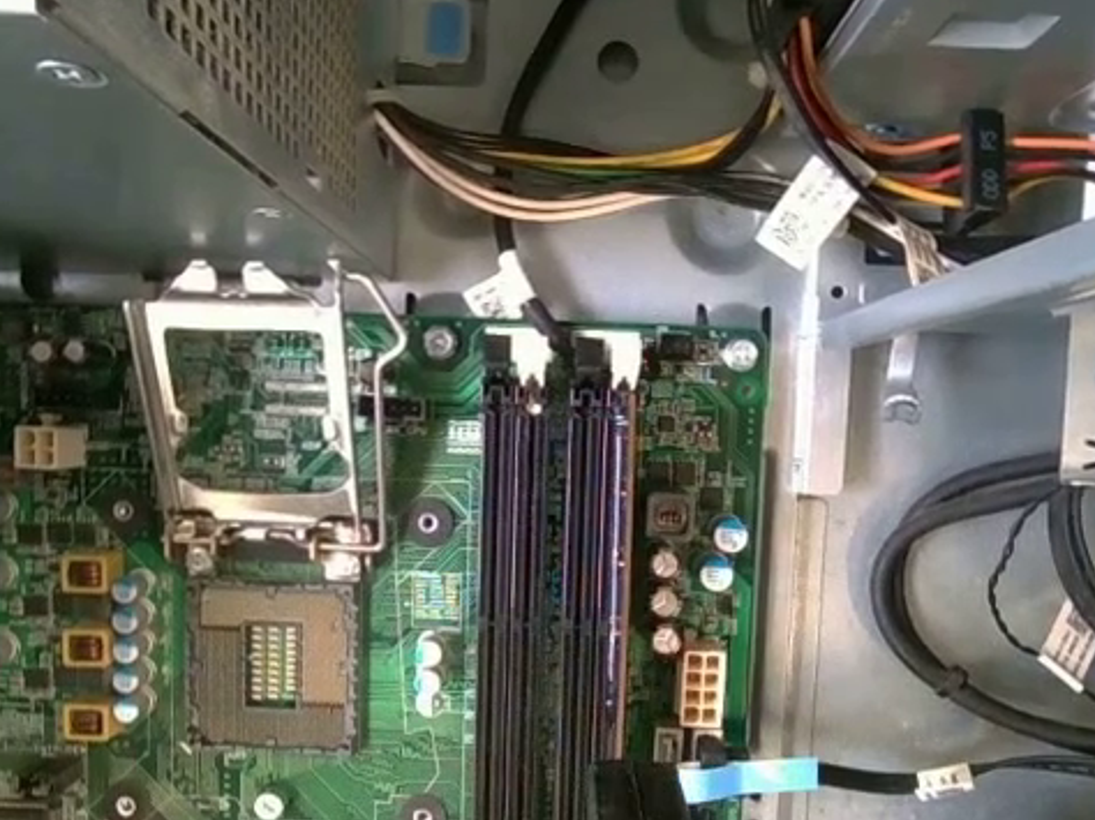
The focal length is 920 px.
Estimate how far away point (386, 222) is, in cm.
21.6
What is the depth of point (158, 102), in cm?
9.8
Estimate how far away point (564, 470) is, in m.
0.220
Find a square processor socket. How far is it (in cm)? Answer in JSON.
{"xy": [276, 652], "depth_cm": 22.6}
